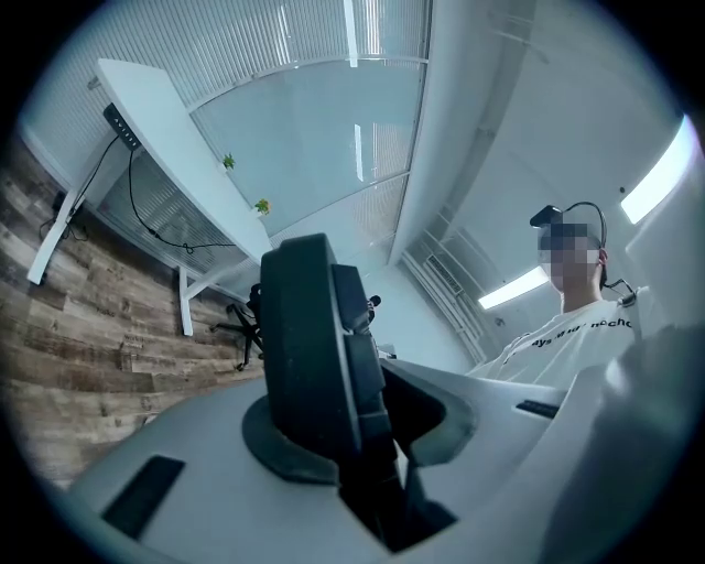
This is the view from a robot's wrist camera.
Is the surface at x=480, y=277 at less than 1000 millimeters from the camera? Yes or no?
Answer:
no
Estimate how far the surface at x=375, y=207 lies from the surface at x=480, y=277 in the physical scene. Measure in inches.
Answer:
roughly 88.5 inches
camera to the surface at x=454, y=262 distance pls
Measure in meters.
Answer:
roughly 2.834 meters
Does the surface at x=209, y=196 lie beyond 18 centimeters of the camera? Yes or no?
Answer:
yes
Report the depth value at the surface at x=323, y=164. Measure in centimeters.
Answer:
roughly 106.7 centimeters
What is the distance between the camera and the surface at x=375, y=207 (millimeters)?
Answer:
roughly 1769 millimeters
